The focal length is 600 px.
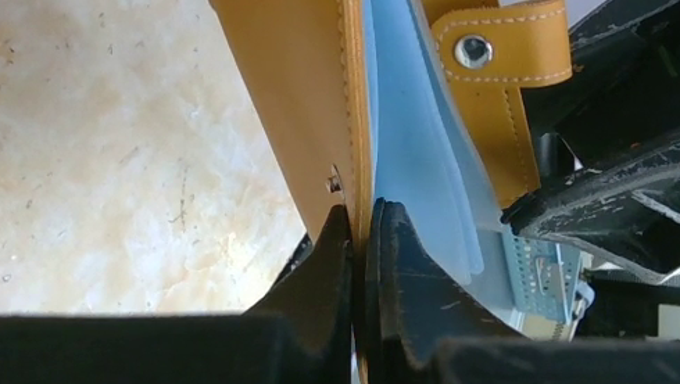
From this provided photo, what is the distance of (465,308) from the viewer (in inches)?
3.23

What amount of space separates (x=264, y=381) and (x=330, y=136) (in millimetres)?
104

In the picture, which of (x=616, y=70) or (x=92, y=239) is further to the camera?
(x=92, y=239)

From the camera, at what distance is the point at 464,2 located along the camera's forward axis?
0.461 ft

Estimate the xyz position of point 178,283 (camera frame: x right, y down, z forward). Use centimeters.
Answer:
(-8.3, 4.6, 31.8)

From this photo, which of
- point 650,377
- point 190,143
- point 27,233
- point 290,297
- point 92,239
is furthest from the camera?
point 190,143

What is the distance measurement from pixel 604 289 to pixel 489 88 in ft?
14.600

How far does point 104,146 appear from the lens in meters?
0.272

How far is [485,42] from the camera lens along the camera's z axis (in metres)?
0.141

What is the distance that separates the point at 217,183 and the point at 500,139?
0.213m

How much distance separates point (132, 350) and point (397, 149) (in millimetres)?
110

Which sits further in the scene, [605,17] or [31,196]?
[31,196]

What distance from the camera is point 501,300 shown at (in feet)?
2.913

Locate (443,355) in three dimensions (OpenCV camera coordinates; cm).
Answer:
(0.6, 0.9, 3.4)

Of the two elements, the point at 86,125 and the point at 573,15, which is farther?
the point at 573,15

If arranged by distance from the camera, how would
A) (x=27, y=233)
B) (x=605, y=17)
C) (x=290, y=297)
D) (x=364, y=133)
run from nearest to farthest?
1. (x=290, y=297)
2. (x=364, y=133)
3. (x=605, y=17)
4. (x=27, y=233)

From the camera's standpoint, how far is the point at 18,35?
0.762 feet

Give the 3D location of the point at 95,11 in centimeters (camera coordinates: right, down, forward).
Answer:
(-10.7, -7.9, 26.1)

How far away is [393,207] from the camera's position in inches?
5.06

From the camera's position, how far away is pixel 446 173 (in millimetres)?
148

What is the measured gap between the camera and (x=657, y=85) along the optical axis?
20.0cm

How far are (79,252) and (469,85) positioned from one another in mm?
192

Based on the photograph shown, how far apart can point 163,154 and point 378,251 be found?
0.218m
